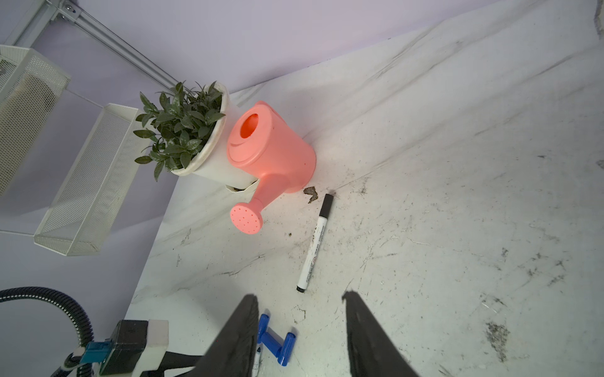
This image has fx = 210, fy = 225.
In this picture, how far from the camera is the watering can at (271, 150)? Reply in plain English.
The watering can at (271, 150) has a depth from the camera of 290 mm.
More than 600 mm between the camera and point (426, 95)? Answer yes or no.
No
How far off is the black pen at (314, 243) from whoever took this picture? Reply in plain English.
Looking through the camera, the black pen at (314, 243) is about 308 mm away.
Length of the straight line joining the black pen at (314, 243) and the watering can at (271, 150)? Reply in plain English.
Measured in 3D, the distance from the black pen at (314, 243) to the watering can at (271, 150) is 139 mm.
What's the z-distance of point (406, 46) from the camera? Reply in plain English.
In this image, the depth of point (406, 46) is roughly 339 mm.
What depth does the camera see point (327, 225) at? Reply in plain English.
The z-distance from the camera to point (327, 225) is 319 mm.
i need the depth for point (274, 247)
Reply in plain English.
Point (274, 247) sits 363 mm from the camera.
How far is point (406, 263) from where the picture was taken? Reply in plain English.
From the lens, point (406, 263) is about 245 mm away.
